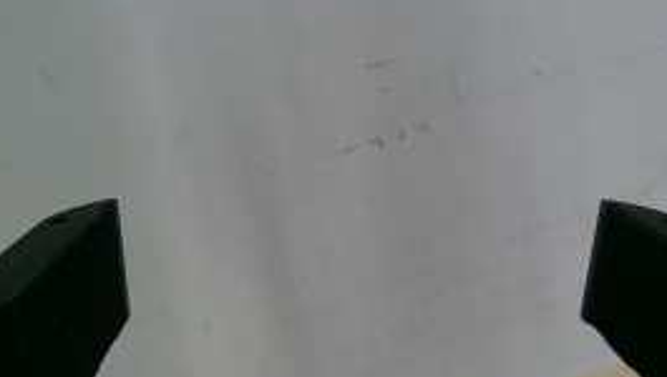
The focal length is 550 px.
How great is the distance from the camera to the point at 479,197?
0.21 m

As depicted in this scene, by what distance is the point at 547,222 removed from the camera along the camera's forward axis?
21.5 centimetres

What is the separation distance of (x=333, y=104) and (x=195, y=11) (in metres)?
0.06

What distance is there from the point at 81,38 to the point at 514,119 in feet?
0.51

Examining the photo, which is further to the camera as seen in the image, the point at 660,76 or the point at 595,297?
the point at 660,76

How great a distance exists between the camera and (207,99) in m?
0.19

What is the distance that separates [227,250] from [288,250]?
22 mm

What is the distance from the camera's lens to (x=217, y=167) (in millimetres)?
190

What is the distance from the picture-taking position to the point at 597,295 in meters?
0.10

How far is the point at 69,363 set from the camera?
0.08 meters

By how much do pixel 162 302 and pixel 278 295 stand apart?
4.2 cm

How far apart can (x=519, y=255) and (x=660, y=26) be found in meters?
0.10

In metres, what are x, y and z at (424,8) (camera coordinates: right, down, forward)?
(0.032, -0.064, 0.197)

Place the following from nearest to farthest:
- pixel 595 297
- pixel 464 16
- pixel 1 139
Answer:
pixel 595 297 < pixel 1 139 < pixel 464 16

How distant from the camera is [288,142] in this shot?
0.634 ft

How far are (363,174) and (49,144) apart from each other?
109 millimetres

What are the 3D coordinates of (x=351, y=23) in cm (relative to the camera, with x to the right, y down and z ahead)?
(0.6, -5.8, 19.2)

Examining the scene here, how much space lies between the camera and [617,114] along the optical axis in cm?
21.5

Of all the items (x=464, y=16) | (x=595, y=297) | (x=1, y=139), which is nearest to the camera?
(x=595, y=297)

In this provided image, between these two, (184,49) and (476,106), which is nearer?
(184,49)

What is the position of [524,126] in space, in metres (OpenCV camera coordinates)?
(0.071, -0.023, 0.209)

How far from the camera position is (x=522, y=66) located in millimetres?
206
